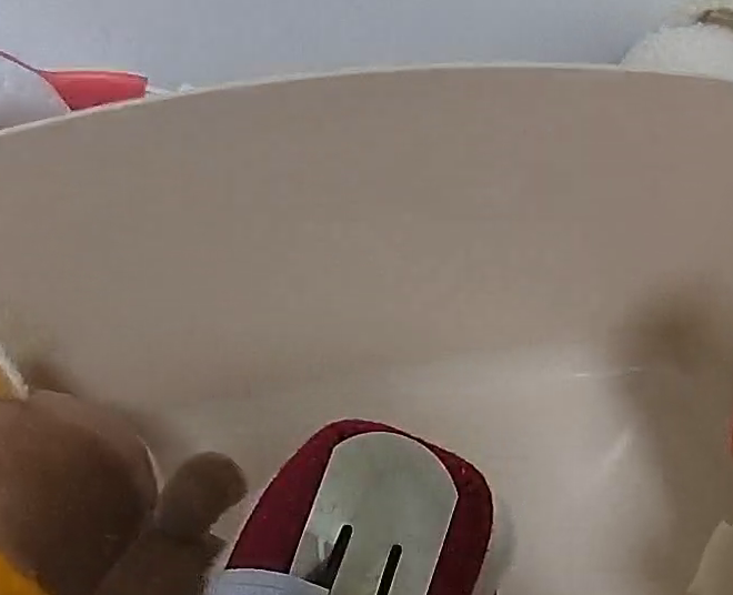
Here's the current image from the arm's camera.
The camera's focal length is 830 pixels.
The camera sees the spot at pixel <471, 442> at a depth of 26.2 cm.
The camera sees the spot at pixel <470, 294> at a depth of 25.6 cm.
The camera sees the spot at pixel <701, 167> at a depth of 24.1 cm.
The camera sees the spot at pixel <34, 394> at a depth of 17.8 cm.
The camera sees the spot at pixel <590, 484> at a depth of 25.5 cm.
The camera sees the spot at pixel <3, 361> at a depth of 17.4 cm.
